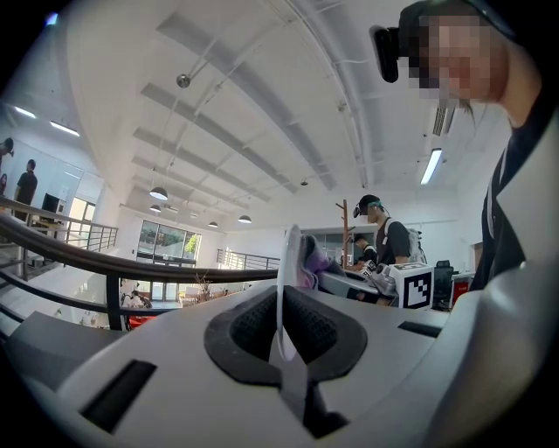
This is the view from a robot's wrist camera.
Camera distance of the point at x=200, y=153, in m? Round it. Digits only.
3.6
I need the actual distance from the point at x=285, y=113 to the point at x=258, y=200, not the on-screen one. Give it in m. Round it. Digits only.
4.4
How far does the point at x=258, y=200 lie from the point of view of this shot, in m? Round it. Digits only.
6.2
The point at x=176, y=239 further away than the point at x=336, y=246? True or false?
true
Can you tell if the point at x=383, y=268 is more than 0.1 m away from the camera? True or false?
true
What distance separates the point at x=285, y=113 from the camera, in m? Round it. Digits only.
2.2
In this photo, does the point at x=254, y=220 lie less than 20 m from the point the shot was taken from? True or false?
true
